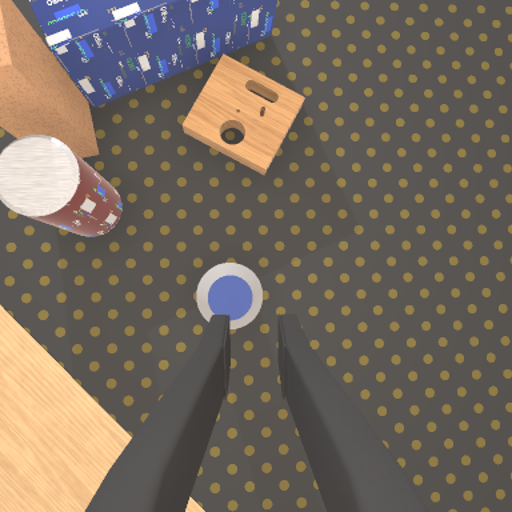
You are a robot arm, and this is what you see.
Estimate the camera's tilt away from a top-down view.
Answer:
7°
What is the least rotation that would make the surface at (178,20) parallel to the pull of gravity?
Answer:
0°
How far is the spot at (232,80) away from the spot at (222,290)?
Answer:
27.1 centimeters
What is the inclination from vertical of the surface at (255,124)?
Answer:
90°
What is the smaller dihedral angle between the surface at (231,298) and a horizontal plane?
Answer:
0°
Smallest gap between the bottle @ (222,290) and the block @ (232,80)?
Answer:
11.5 centimeters
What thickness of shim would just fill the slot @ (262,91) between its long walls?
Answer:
1.4 centimeters
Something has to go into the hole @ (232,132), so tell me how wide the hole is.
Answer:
2.9 centimeters
